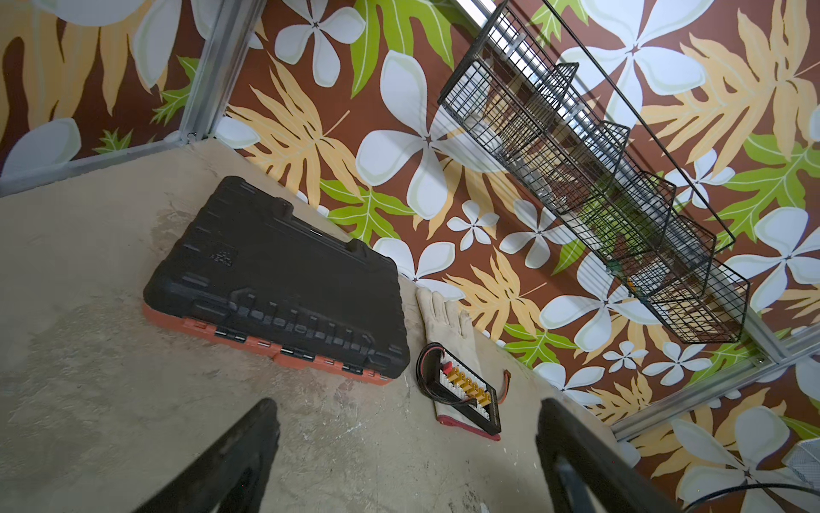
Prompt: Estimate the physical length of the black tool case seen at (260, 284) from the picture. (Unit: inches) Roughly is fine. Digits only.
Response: 10

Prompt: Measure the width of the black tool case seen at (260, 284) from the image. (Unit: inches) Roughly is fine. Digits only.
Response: 6

